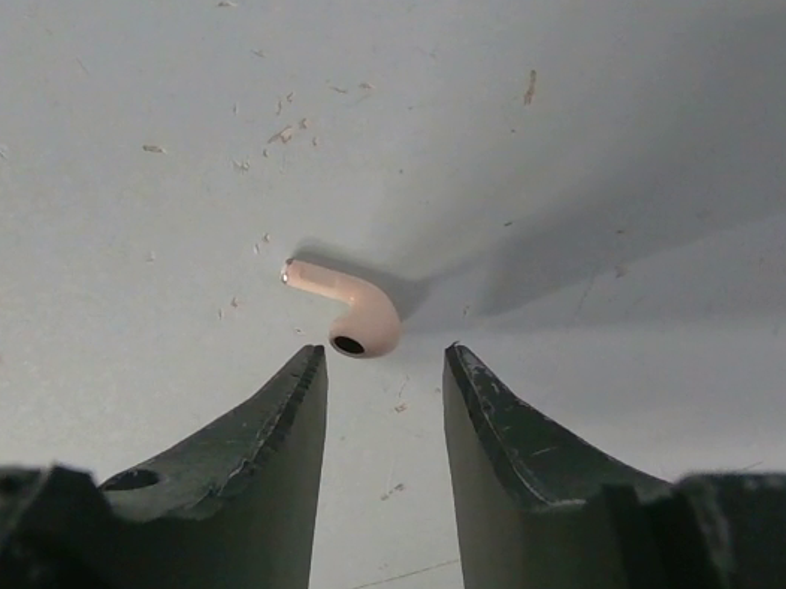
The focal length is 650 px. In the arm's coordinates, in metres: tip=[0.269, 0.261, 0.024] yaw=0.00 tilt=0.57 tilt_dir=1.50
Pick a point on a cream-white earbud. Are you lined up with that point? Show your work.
Cream-white earbud: at (365, 334)
Going straight down, the gripper lands at: (383, 345)
Offset right in the image ≈ -0.004 m
Offset up in the image ≈ 0.004 m
Image right, in the arm's axes = (cos(yaw), sin(yaw)) = (cos(0.00), sin(0.00)) = (1.000, 0.000)
Image up, in the arm's axes = (-sin(yaw), cos(yaw)) = (0.000, 1.000)
Move = offset right · image right + offset up · image up = -0.004 · (1.000, 0.000) + 0.004 · (0.000, 1.000) = (-0.004, 0.004) m
Target = tip + move = (0.269, 0.261) + (-0.004, 0.004) = (0.265, 0.265) m
Distance to move = √((-0.004)² + 0.004²) = 0.006 m
Lined up (within 0.02 m)? 0.006 < 0.02, so yes
